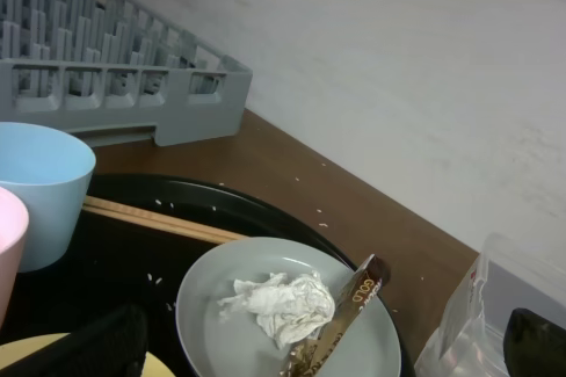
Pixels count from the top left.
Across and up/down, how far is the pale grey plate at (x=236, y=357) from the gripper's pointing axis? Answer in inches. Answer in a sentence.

Move 2.6 in left and 6.2 in down.

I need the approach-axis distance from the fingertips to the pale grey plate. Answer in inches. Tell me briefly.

About 5.0 in along the axis.

